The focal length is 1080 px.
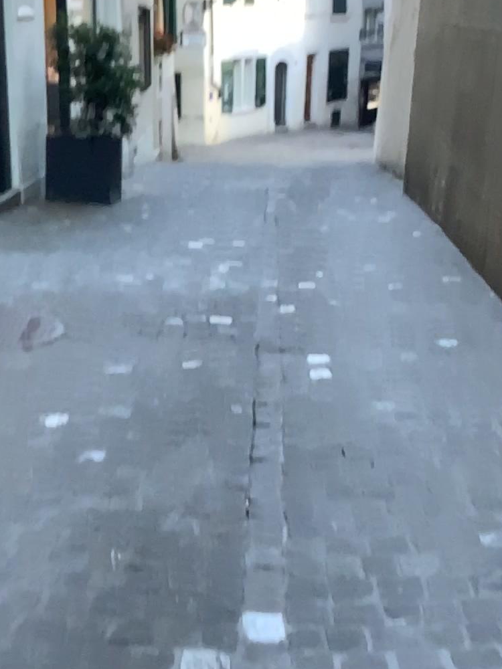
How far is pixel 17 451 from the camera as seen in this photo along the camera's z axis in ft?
11.2

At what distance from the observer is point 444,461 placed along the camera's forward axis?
3.41m

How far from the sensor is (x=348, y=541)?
113 inches

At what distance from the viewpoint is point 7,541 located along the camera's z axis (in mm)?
2799

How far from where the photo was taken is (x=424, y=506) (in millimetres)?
3071

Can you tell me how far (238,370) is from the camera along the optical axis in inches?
173

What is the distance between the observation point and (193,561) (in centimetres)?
273

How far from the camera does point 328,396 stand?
13.4ft
